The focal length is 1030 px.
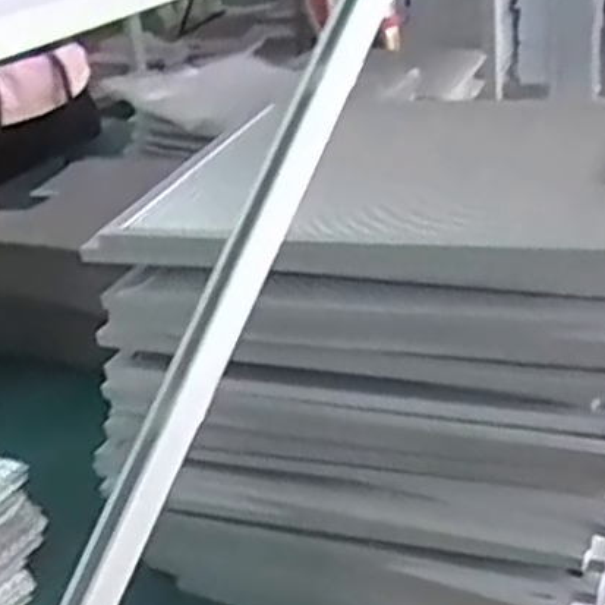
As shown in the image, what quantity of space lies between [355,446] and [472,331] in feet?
0.37

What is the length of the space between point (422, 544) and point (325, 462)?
0.251 ft

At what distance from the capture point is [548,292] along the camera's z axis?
0.55 metres

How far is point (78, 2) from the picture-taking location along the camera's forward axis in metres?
1.53

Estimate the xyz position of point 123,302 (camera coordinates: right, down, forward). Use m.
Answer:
(-0.111, 0.000, 0.645)

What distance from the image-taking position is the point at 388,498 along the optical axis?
635 millimetres

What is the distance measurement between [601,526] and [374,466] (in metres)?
0.14

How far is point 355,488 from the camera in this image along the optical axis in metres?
0.64

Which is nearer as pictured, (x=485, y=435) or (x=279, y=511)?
(x=485, y=435)

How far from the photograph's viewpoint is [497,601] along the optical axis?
613 mm

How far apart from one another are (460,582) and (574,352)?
0.17 meters

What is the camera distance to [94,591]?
0.969ft

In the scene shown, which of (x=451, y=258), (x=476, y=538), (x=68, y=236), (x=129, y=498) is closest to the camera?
(x=129, y=498)

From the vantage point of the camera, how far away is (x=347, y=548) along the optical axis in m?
0.66

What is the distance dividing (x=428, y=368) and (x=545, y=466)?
0.08 m

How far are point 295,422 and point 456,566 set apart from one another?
0.13m

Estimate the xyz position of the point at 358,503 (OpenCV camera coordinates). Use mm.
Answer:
(35, 124, 642)

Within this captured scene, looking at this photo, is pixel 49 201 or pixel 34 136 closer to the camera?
pixel 49 201

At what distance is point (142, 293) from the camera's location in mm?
634

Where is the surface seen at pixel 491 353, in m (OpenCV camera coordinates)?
(0.104, 0.028, 0.562)

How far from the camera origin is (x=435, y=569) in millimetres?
630

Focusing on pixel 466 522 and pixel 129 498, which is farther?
pixel 466 522

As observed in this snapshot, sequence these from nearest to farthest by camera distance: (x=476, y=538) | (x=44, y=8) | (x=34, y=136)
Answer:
1. (x=476, y=538)
2. (x=44, y=8)
3. (x=34, y=136)
